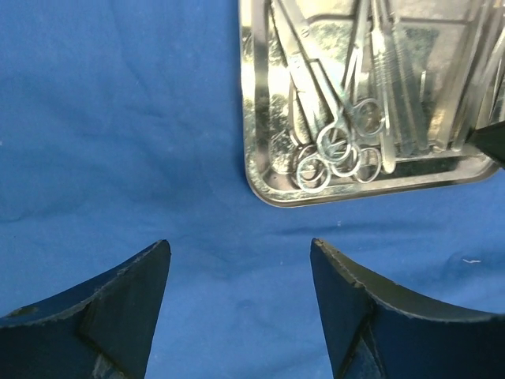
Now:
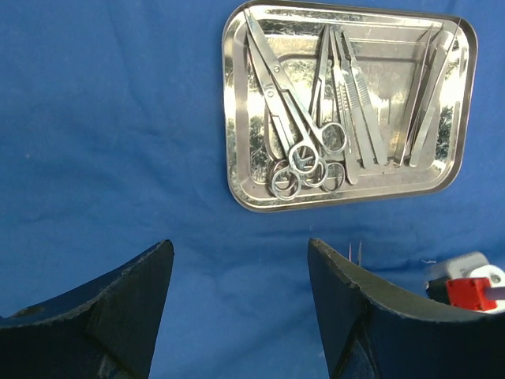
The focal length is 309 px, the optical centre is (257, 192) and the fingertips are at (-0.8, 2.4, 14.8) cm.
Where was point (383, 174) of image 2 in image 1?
[423, 161]
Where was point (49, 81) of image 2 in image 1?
[20, 47]
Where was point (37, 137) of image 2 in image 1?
[10, 120]
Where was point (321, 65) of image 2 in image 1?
[358, 29]
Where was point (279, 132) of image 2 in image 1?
[306, 111]
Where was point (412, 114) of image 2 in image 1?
[461, 88]
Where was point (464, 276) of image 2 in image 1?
out of view
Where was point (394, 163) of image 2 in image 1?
[436, 147]
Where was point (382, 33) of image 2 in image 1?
out of view
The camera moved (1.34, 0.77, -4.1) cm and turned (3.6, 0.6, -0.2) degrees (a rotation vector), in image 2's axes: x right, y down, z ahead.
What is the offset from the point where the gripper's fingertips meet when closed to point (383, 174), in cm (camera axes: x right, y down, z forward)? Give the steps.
In image 1: (423, 161)
Lens distortion: small
Corrected for the turn = (423, 161) rotated by (-3.6, -0.6, 0.2) degrees = (418, 181)
Parallax in x = 418 − 383 = 35 px
Pixels from centre = 418 − 257 = 161 px
Depth = (focal length × move right − pixels from centre × move ahead) / parallax = (309 × 1.34 − 161 × (-4.1)) / 35 = (414.06 − (-660.1)) / 35 = 1074.16 / 35 = 30.7 cm
Right of the camera = (x − centre x) × depth / focal length = (383 − 257) × 30.7 / 309 = 12.5 cm
Down from the camera = (y − centre y) × depth / focal length = (174 − 192) × 30.7 / 309 = -1.8 cm
From the fingertips = (right, down, depth) − fingertips = (12.5, -1.8, 30.7) − (-0.8, 2.4, 14.8) = (13.3, -4.2, 15.9) cm
Between the fingers? no
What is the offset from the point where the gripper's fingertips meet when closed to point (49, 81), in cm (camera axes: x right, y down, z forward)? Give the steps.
In image 1: (20, 47)
Lens distortion: small
Corrected for the turn = (20, 47) rotated by (-3.6, -0.6, 0.2) degrees = (22, 68)
Parallax in x = 22 − 49 = -27 px
Pixels from centre = 22 − 257 = -235 px
Depth = (focal length × move right − pixels from centre × move ahead) / parallax = (309 × 1.34 − (-235) × (-4.1)) / (-27) = (414.06 − 963.5) / (-27) = -549.44 / (-27) = 20.3 cm
Right of the camera ≈ -13.9 cm
Down from the camera ≈ -7.4 cm
From the fingertips = (right, down, depth) − fingertips = (-13.9, -7.4, 20.3) − (-0.8, 2.4, 14.8) = (-13.1, -9.8, 5.5) cm
Between the fingers? no
